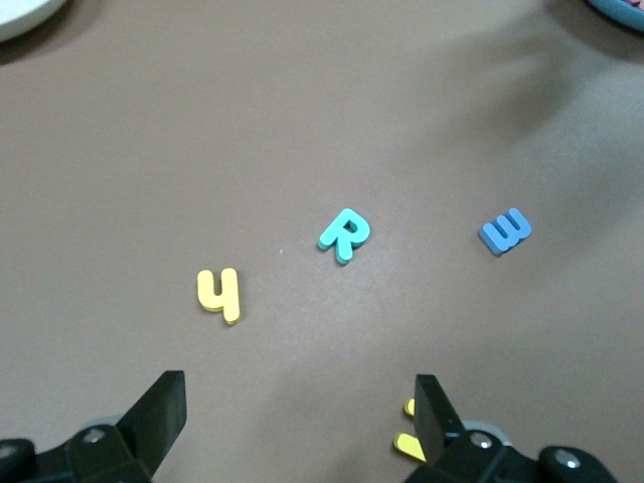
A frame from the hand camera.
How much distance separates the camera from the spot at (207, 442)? The camera is separated from the spot at (207, 442) by 20.9 centimetres.
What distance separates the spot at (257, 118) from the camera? Seen from the camera, the spot at (257, 118) lies at a depth of 30.3 centimetres.
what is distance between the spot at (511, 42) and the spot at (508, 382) The distance from the spot at (511, 42) to the spot at (508, 382) is 32.6 centimetres.
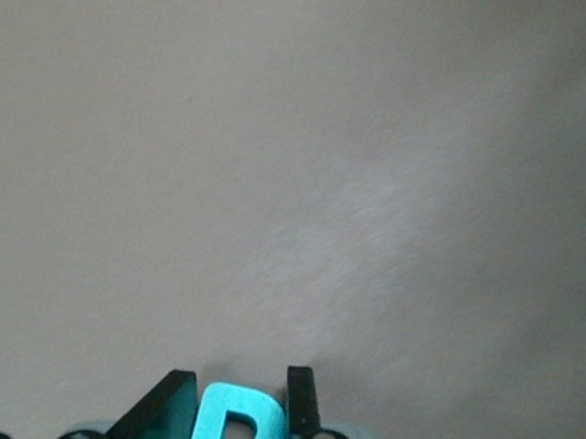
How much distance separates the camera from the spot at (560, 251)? The camera is separated from the spot at (560, 251) by 18.2 centimetres.
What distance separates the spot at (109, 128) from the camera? Seen from the camera, the spot at (109, 128) lies at a depth of 19.4 centimetres.
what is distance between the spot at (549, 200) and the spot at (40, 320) The distance from the spot at (549, 200) to the spot at (40, 320) is 16.9 centimetres.
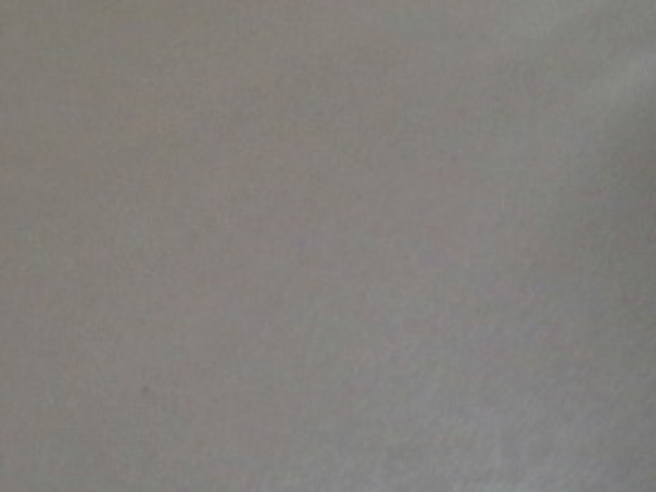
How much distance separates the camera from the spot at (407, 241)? The camera is separated from the spot at (407, 241) by 24.4 centimetres.
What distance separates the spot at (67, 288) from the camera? Seen from the camera, the spot at (67, 288) lies at a depth of 22.3 centimetres.
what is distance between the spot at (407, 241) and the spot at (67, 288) The distance from the spot at (407, 241) to the spot at (67, 288) is 8.7 centimetres.
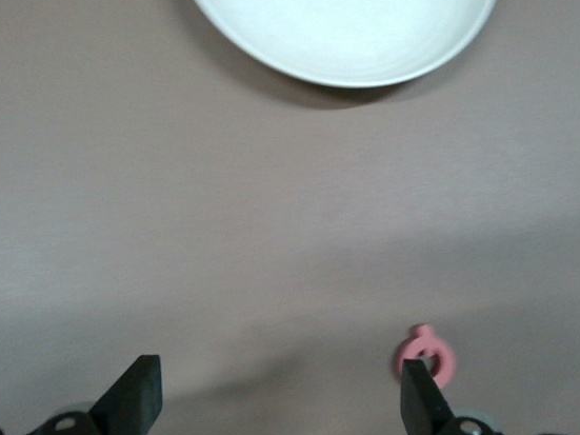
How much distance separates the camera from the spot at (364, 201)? The camera is separated from the spot at (364, 201) by 25.0 centimetres.
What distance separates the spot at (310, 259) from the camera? Seen from the camera, the spot at (310, 259) lies at a depth of 24.2 centimetres.
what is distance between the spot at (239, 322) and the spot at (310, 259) The distance from the spot at (239, 322) to the spot at (310, 259) is 5.4 centimetres.
